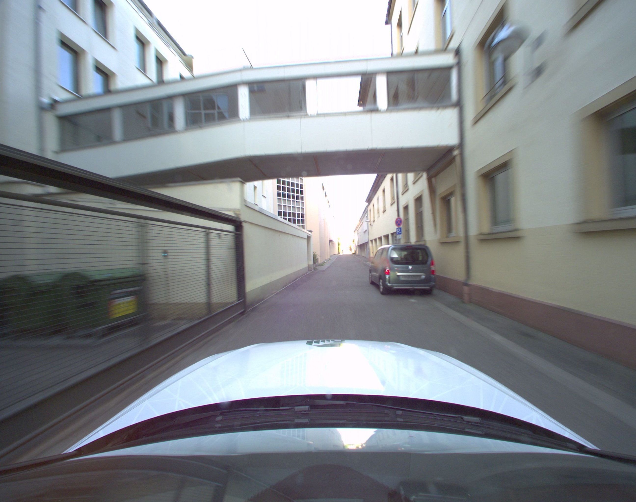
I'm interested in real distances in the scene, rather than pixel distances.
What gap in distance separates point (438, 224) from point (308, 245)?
11403mm

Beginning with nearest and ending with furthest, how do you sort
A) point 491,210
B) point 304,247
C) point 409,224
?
point 491,210, point 409,224, point 304,247

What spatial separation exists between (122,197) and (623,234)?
6171 mm

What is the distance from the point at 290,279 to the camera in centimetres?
1140

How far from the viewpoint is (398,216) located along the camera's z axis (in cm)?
1407

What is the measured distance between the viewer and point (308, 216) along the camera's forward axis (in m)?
24.8

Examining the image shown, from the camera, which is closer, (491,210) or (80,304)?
(80,304)

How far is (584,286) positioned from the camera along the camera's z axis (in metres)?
3.49

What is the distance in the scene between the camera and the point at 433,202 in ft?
29.6

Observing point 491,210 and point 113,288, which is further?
point 491,210

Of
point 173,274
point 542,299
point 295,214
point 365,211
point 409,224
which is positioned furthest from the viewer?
point 365,211

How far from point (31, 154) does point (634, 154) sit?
717 centimetres

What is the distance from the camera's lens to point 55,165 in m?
2.20

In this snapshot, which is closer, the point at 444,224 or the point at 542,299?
the point at 542,299

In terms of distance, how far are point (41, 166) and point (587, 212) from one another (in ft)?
20.6

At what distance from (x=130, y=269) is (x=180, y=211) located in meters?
3.59

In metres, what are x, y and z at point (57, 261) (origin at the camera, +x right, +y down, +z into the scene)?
(-7.57, 0.34, 6.79)

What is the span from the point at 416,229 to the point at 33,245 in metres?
13.7

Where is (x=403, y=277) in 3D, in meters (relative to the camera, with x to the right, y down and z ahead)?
(2.70, 0.91, 7.96)

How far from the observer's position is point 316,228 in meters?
24.7

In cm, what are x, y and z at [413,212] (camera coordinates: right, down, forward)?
(456, -185, 1187)

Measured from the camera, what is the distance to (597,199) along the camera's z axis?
3.36 meters

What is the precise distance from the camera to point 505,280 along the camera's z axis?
5203 mm
